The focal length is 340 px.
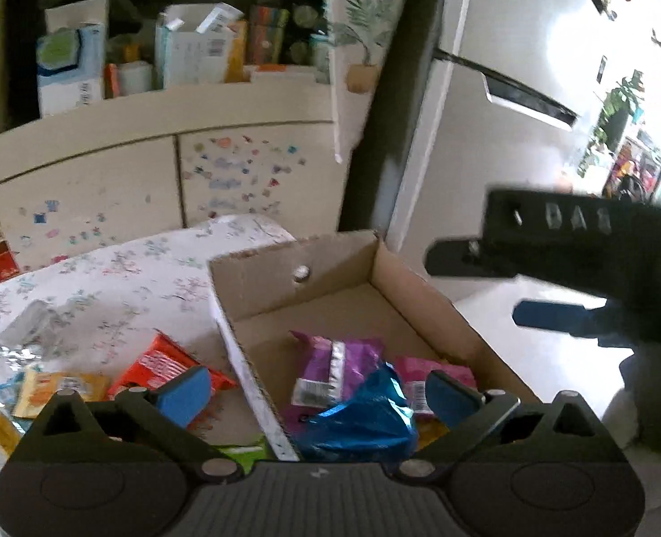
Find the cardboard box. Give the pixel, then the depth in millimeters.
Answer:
(330, 263), 348 millimeters

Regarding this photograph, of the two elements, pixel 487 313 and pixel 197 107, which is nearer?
pixel 197 107

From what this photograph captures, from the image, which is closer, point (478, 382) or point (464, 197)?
point (478, 382)

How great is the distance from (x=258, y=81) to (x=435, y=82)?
0.805 feet

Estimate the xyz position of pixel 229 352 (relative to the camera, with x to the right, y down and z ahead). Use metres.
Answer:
(-0.086, 0.071, 0.269)

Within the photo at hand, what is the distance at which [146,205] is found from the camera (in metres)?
0.383

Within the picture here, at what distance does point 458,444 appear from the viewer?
0.208 ft

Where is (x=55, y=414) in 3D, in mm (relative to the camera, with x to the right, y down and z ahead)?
(-75, 38, 62)

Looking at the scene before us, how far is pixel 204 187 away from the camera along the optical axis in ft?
1.367

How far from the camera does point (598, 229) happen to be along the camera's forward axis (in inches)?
2.75

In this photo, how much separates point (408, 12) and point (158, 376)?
58.3 centimetres

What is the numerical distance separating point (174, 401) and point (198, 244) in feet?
1.112

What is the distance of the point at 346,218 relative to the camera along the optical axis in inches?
27.44

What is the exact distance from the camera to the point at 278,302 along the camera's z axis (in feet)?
1.091

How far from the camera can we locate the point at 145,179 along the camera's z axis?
1.195ft

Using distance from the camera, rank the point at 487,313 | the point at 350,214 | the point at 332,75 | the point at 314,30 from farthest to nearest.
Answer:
1. the point at 487,313
2. the point at 350,214
3. the point at 314,30
4. the point at 332,75

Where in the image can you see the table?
(106, 272)

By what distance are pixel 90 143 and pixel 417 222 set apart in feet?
1.628

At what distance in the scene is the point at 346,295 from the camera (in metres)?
0.372
